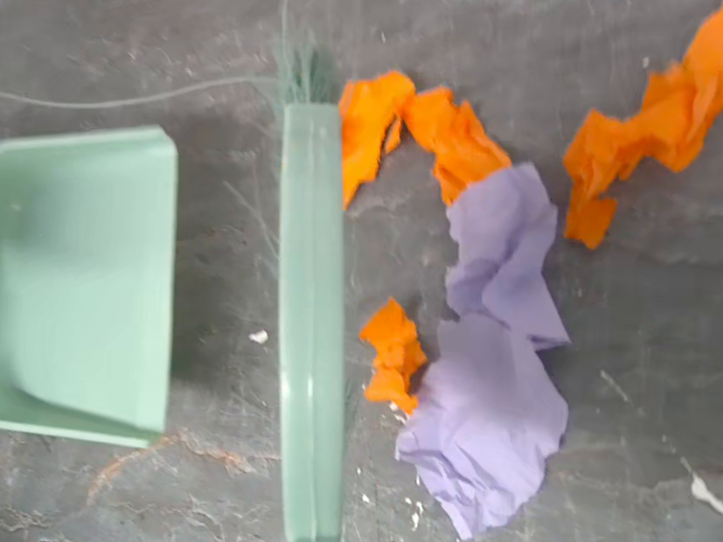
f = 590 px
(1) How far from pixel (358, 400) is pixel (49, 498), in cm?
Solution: Around 21.9 centimeters, point to point.
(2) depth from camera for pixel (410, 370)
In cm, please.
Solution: The camera is 28.9 centimeters from pixel (410, 370).
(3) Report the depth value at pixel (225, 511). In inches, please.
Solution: 12.1 inches or so.
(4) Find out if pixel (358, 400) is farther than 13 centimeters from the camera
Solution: yes
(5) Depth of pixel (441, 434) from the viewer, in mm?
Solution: I'd say 280 millimeters.
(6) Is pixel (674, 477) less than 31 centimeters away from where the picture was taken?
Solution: yes
